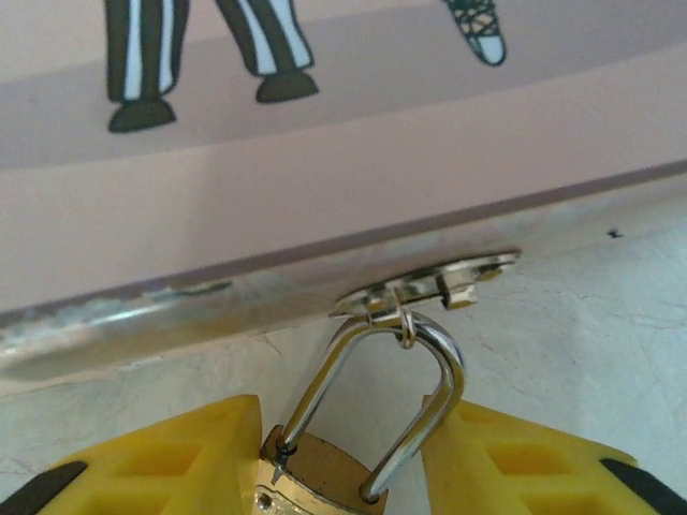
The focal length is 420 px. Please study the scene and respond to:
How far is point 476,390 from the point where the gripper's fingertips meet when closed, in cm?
4.8

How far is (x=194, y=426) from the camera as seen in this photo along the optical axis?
7.5cm

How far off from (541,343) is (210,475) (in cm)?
10.3

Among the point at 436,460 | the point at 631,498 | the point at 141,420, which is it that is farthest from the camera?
the point at 141,420

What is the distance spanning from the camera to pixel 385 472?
83mm

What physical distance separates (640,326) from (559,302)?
27mm

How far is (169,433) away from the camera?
0.072 meters

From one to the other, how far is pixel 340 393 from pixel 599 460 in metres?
0.067

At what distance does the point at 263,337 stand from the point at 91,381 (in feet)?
0.155

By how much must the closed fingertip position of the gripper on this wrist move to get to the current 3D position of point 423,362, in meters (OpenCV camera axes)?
(0.024, -0.005, 0.029)

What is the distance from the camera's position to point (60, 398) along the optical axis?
111 mm

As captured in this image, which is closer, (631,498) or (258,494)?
(631,498)

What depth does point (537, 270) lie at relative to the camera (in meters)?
0.131

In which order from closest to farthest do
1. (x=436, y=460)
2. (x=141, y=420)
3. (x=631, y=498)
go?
(x=631, y=498) → (x=436, y=460) → (x=141, y=420)

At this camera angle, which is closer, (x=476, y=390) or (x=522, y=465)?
(x=522, y=465)

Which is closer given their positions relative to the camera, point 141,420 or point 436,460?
point 436,460

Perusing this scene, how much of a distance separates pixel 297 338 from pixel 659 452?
0.110 meters

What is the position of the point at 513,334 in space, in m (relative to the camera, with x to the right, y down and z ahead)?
(0.053, 0.023, 0.126)

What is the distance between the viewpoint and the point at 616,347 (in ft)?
0.418

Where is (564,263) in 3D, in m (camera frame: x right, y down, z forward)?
(0.071, 0.001, 0.132)

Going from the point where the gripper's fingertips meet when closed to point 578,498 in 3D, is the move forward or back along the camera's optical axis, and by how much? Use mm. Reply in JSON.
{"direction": "back", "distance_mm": 35}

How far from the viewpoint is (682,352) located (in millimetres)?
129

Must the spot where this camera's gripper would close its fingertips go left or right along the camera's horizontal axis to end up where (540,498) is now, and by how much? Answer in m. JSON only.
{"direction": "right", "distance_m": 0.027}

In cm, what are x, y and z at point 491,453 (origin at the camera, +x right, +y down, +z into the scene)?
(2.6, 3.2, 6.9)

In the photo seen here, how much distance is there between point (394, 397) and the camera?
4.66 inches

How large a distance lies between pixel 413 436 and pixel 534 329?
0.066 metres

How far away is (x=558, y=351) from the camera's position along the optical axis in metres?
0.125
